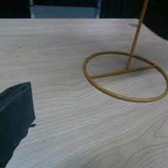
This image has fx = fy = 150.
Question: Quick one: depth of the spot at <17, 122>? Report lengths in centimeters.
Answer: 7.5 cm

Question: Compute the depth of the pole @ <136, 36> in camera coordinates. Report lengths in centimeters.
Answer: 24.0 cm

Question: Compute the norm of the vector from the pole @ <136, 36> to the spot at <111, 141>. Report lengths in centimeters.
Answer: 17.0 cm

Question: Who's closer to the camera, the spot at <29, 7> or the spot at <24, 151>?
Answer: the spot at <24, 151>

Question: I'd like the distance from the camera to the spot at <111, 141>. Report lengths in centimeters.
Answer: 15.9 cm

